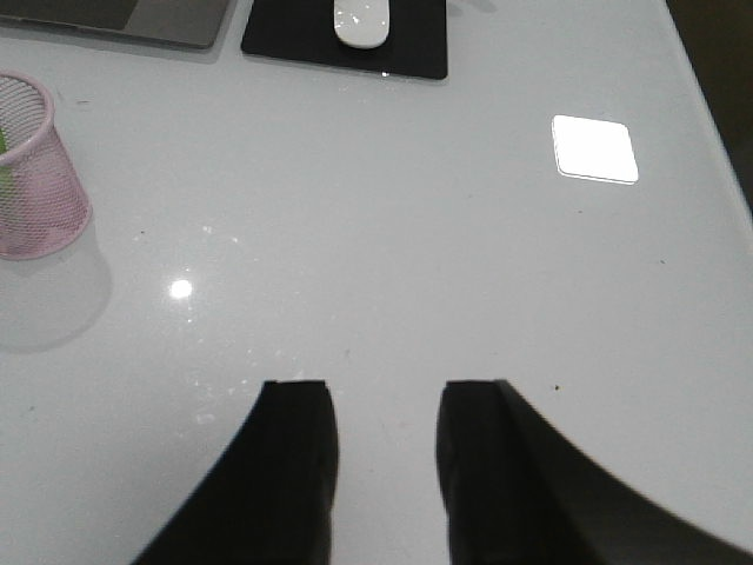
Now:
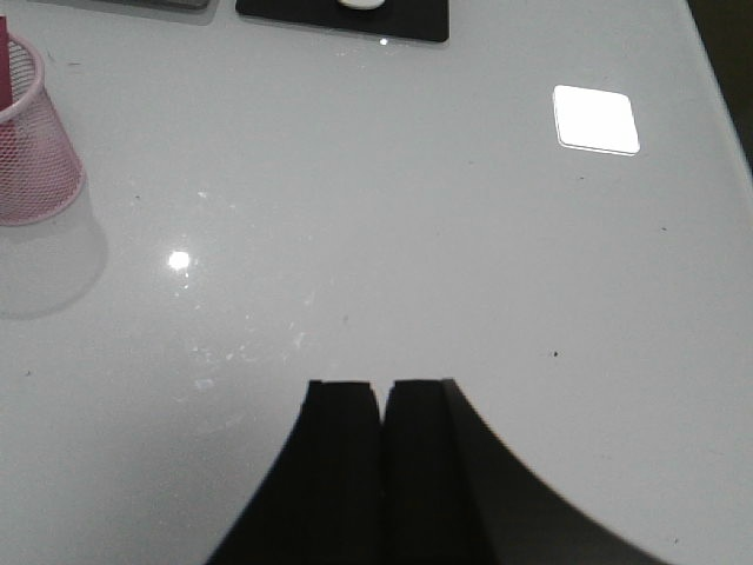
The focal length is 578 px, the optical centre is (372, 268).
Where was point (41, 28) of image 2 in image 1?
[50, 68]
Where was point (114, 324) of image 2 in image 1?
[117, 358]
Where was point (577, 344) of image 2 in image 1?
[581, 375]
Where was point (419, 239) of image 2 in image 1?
[421, 271]
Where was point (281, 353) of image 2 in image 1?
hidden
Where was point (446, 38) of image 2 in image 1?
[445, 75]
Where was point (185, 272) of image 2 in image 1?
[188, 306]
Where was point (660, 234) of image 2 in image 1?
[662, 264]
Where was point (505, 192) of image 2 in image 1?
[506, 223]
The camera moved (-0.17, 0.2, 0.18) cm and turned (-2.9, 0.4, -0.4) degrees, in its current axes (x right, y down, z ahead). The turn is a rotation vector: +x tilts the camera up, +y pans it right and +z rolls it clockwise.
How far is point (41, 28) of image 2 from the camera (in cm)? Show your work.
Match in image 1: (50, 68)
Lens distortion: small
Without the rotation = (50, 68) rotated by (2.9, -0.4, 0.4) degrees = (40, 31)
Shift in y = 31 - 28 = 3 px, too small to triangulate
Depth by eye ≈ 51.7 cm
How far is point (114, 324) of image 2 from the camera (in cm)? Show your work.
Match in image 1: (117, 358)
Lens distortion: small
Without the rotation = (117, 358) rotated by (2.9, -0.4, 0.4) degrees = (113, 327)
Shift in y = 327 - 324 = 3 px, too small to triangulate
Depth by eye ≈ 38.4 cm
